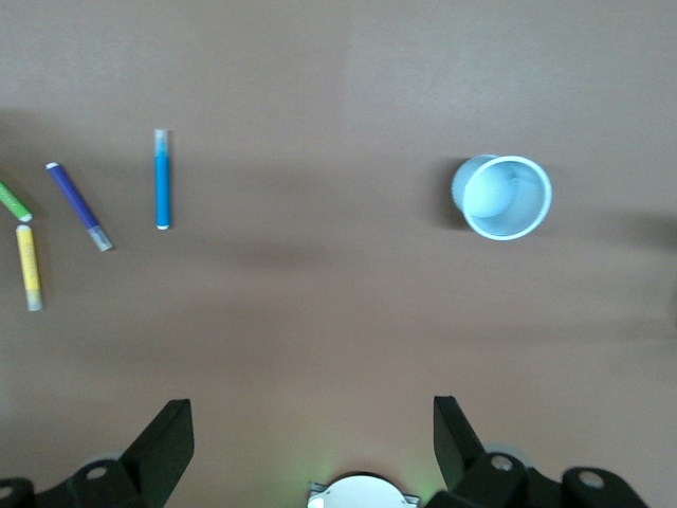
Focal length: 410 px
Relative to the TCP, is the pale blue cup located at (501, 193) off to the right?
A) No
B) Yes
B
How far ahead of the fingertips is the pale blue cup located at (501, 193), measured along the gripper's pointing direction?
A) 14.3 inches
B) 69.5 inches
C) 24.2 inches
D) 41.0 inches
A
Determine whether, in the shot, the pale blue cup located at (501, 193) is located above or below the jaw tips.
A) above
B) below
A
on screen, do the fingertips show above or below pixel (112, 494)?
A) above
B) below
A
